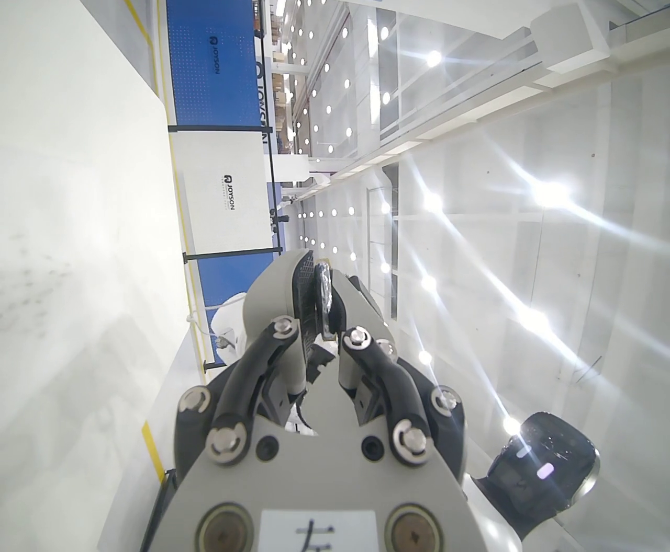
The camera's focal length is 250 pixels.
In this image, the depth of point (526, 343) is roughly 659.1cm.
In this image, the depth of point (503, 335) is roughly 706.0cm.
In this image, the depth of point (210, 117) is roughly 263.8cm.
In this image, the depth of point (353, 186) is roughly 1079.1cm.
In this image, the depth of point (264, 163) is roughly 287.9cm.
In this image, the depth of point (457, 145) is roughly 702.3cm.
